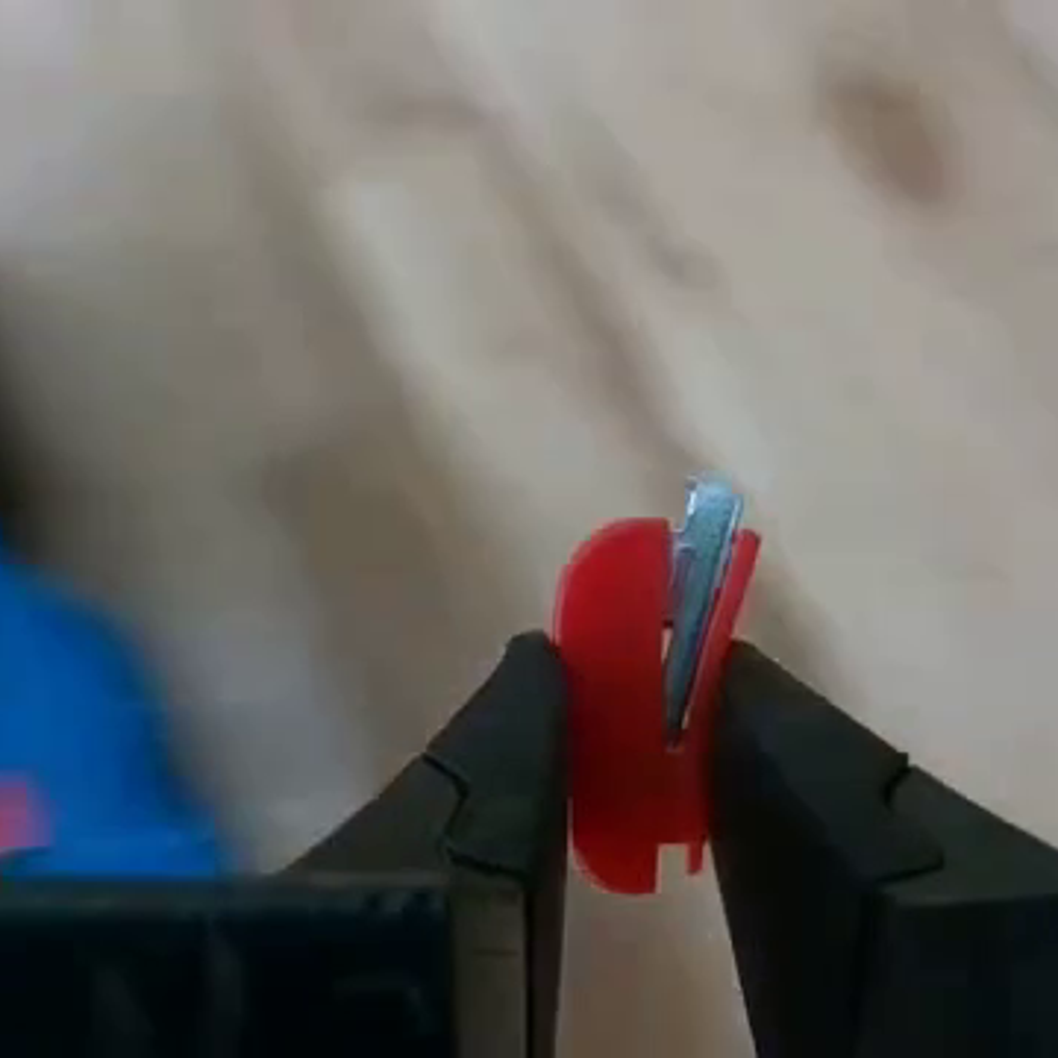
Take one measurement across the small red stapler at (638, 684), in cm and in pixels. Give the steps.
Actual size ≈ 3.8 cm
Edge pixels: (602, 887), (667, 522)
Apparent size = √((667 - 602)² + (887 - 522)²) = 371 px
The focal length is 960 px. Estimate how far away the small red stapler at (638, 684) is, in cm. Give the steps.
Depth = focal length · actual size / apparent size = 960 · 3.8 / 371 = 9.8 cm
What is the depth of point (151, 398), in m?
0.22
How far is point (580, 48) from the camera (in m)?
0.21
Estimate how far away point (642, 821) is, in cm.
9.5
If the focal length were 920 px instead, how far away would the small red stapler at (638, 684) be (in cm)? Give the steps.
Depth = focal length · actual size / apparent size = 920 · 3.8 / 371 = 9.4 cm
